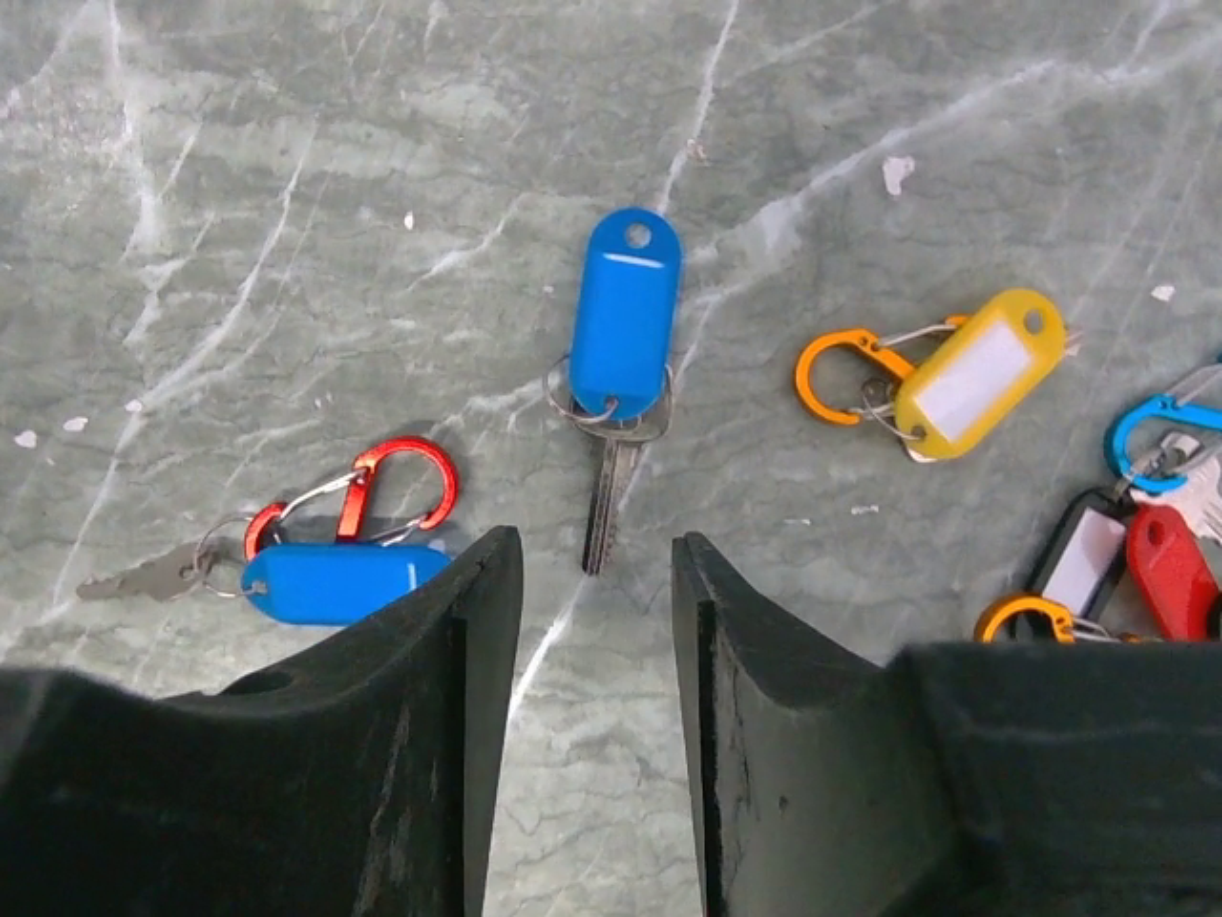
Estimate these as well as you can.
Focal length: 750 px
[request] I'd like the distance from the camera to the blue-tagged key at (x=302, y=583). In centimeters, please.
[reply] 16.5 cm
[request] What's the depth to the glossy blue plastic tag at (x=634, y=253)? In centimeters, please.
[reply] 16.8 cm
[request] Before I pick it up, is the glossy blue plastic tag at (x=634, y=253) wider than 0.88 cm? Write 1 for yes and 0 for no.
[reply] 1
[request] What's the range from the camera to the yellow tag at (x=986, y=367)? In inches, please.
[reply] 6.8 in
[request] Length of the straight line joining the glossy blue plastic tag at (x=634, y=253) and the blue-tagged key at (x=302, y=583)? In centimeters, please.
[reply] 10.4 cm
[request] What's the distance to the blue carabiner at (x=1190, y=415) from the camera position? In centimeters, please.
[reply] 18.6 cm
